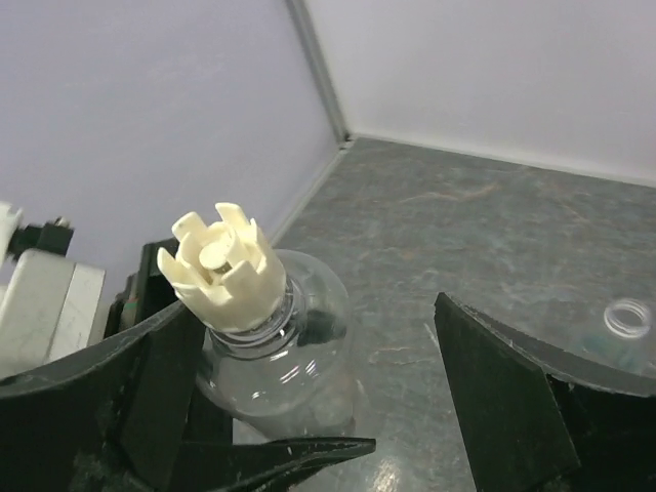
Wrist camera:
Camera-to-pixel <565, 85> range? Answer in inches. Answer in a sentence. It's 24.5 inches away.
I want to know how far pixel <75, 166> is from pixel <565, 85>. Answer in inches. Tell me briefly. Straight line: 29.2 inches.
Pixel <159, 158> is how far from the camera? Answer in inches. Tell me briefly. About 25.5 inches.
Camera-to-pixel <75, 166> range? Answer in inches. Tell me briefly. Roughly 21.7 inches from the viewpoint.
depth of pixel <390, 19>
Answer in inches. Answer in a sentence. It's about 27.5 inches away.
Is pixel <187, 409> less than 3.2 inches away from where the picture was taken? no
